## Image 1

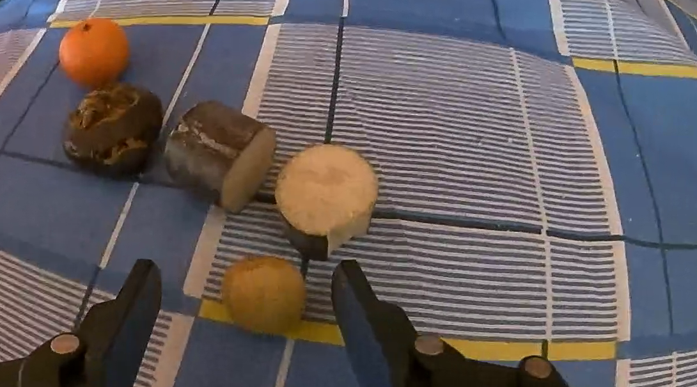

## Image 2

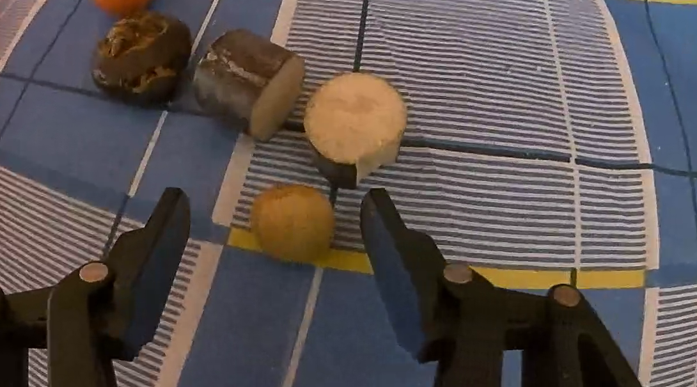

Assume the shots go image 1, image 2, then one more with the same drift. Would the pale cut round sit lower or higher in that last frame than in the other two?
higher
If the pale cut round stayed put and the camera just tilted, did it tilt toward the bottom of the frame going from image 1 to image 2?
yes
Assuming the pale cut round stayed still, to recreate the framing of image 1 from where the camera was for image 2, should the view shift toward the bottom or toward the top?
toward the top
